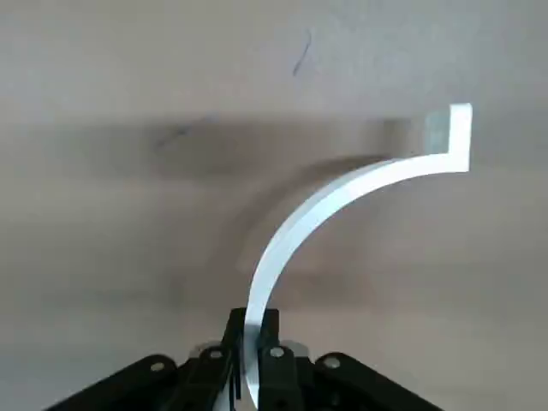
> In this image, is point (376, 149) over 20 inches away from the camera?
no
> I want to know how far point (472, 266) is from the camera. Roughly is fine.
The depth is 8 inches.
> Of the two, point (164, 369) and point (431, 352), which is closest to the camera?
Point (164, 369) sits closer.
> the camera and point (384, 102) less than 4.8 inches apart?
no
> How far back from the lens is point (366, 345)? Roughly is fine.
9 inches from the camera.
